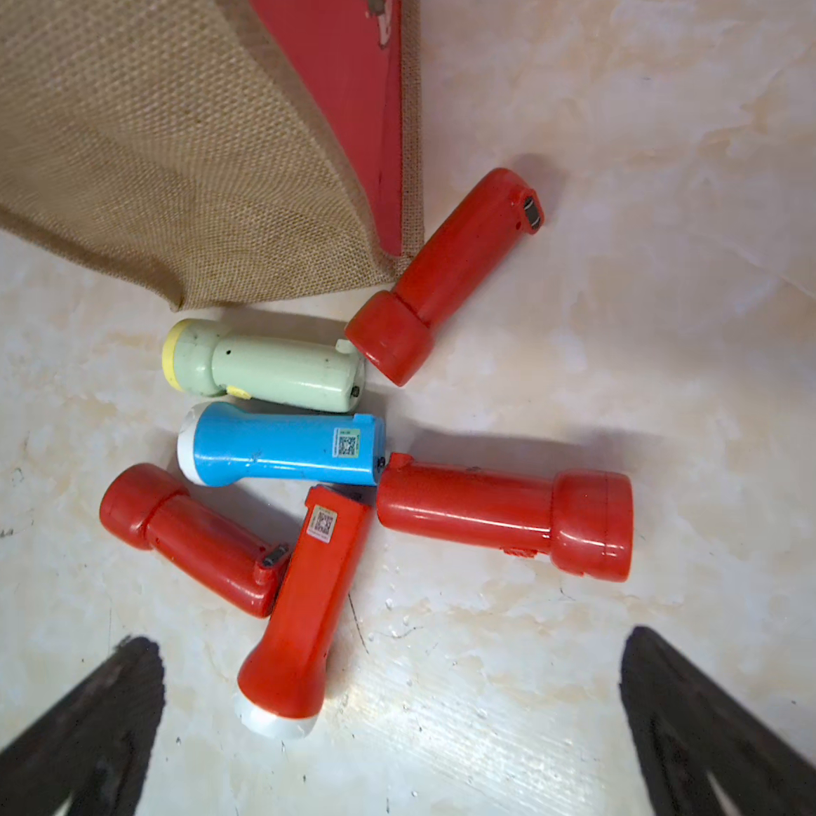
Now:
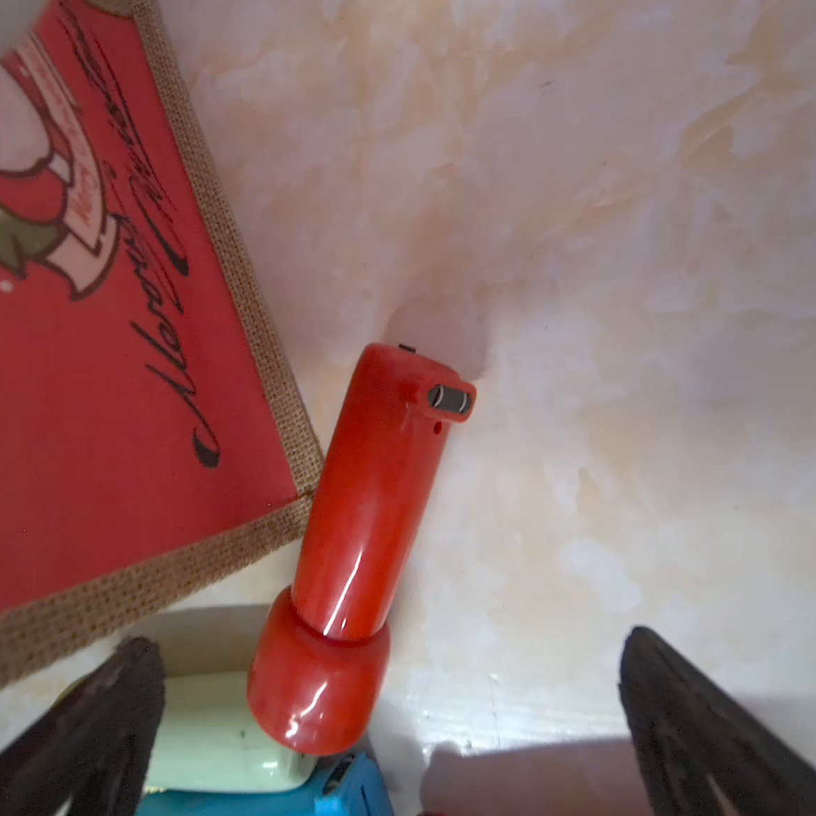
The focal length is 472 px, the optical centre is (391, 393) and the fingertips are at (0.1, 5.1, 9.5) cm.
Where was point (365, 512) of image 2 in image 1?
[463, 249]
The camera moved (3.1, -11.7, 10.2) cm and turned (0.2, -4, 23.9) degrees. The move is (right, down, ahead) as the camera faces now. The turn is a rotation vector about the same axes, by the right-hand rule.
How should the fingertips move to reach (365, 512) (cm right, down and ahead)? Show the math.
Match in image 1: (463, 249)
Lens distortion: small, but non-square pixels can throw off triangulation
Depth by eye ≈ 14.9 cm
Right of the camera ≈ -0.8 cm
Down from the camera ≈ 3.5 cm
From the fingertips = (right, down, depth) - fingertips = (-0.8, 3.5, 14.9) - (0.1, 5.1, 9.5) = (-0.9, -1.6, 5.4) cm
Is that point where the fingertips would close? no
